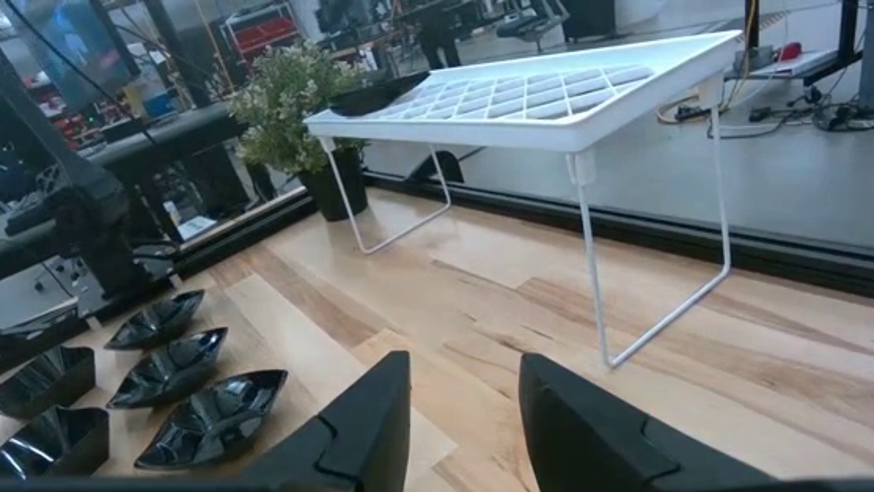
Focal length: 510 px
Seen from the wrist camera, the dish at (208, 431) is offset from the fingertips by 6.0 in left.
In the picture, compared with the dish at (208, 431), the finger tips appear higher.
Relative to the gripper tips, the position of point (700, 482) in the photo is lower.
